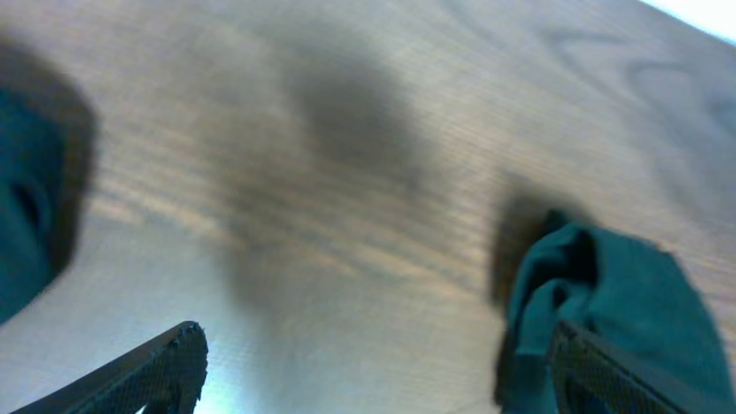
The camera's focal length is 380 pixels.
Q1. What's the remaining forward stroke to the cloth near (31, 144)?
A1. I'd say 9.2 centimeters.

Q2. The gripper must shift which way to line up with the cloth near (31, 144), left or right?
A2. For the cloth near (31, 144), it's left.

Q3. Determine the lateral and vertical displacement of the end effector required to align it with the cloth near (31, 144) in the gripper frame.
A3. You'd move 15.3 centimeters to the left and 2.4 centimeters up.

